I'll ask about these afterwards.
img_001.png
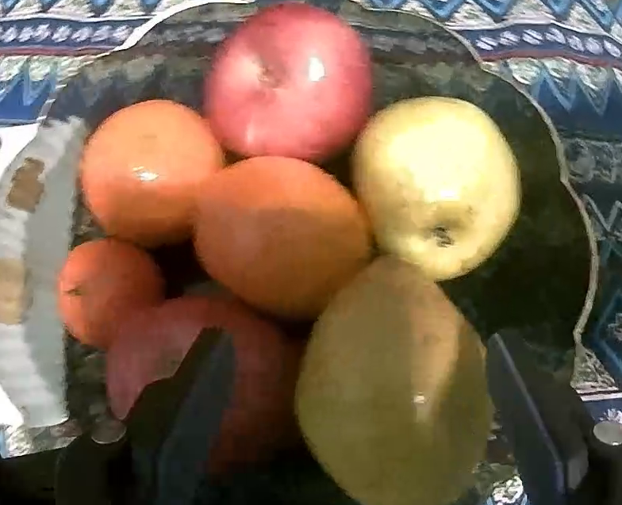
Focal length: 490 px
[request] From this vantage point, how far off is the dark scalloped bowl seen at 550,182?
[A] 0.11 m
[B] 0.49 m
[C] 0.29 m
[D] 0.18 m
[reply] D
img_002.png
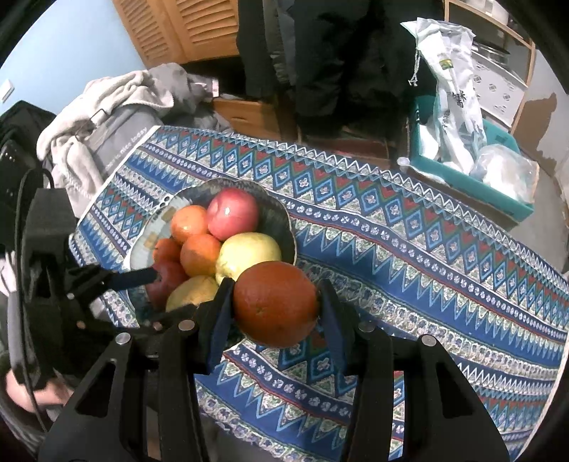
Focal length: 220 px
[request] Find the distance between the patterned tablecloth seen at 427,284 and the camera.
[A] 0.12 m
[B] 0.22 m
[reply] B
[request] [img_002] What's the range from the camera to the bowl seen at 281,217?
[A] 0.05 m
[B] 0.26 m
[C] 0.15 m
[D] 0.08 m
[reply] B
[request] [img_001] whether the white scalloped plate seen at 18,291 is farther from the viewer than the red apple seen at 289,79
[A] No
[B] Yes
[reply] B
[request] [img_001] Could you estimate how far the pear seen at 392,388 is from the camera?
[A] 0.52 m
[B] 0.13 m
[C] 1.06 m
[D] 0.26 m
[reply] B
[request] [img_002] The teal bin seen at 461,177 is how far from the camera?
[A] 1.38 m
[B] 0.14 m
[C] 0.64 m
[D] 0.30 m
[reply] D
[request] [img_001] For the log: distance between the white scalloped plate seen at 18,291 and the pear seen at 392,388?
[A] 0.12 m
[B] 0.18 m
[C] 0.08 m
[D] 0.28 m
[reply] B
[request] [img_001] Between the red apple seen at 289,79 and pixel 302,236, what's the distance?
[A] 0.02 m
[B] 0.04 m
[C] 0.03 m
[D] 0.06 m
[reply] D
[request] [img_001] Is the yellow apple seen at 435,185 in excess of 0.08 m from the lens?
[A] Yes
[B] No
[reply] A
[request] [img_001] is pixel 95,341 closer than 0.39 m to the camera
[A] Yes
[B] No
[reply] A
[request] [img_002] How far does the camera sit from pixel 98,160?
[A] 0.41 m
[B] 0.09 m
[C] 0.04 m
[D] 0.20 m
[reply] A
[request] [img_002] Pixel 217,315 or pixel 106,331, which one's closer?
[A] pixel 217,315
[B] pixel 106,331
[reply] A
